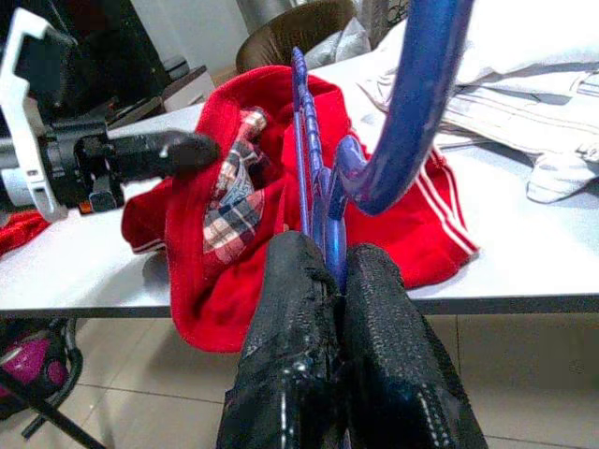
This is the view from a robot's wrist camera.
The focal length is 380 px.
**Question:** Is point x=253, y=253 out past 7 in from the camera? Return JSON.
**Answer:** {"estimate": true}

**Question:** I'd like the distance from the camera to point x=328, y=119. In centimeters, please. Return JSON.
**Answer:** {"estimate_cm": 31.1}

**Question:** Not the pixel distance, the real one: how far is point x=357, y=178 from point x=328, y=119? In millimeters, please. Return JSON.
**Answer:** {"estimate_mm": 260}

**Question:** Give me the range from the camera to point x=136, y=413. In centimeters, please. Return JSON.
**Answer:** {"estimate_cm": 107.7}

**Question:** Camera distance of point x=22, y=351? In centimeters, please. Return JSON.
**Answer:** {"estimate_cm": 119.7}

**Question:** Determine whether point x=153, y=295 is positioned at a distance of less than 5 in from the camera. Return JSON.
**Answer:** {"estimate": false}

